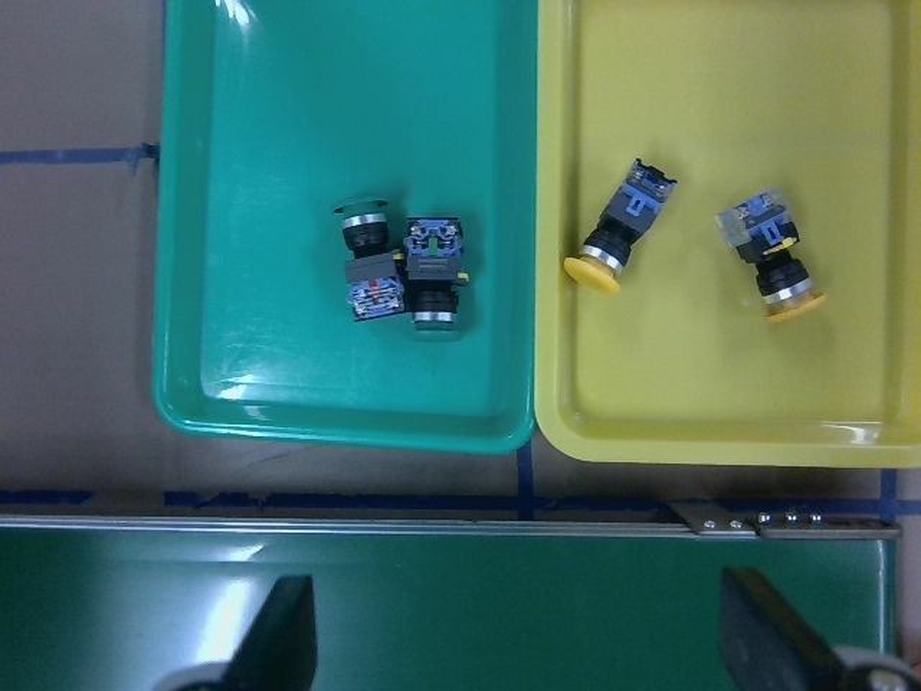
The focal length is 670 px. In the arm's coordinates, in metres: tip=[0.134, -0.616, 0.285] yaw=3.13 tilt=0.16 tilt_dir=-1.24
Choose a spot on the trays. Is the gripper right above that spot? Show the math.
Trays: at (655, 372)
Where the gripper would land: (507, 453)
Error right in the picture ≈ 0.097 m
Error up in the picture ≈ 0.049 m
Picture right, in the arm's axes = (cos(yaw), sin(yaw)) = (cos(3.13), sin(3.13)) = (-1.000, 0.012)
Picture up, in the arm's axes = (-sin(yaw), cos(yaw)) = (-0.012, -1.000)
Move = error right × picture right + error up × picture up = 0.097 × (-1.000, 0.012) + 0.049 × (-0.012, -1.000) = (-0.098, -0.048) m
New position = tip + move = (0.134, -0.616) + (-0.098, -0.048) = (0.036, -0.664) m
Length of the move = √((-0.098)² + (-0.048)²) = 0.109 m
Lined up (within 0.02 m)? 0.109 ≥ 0.02, so no
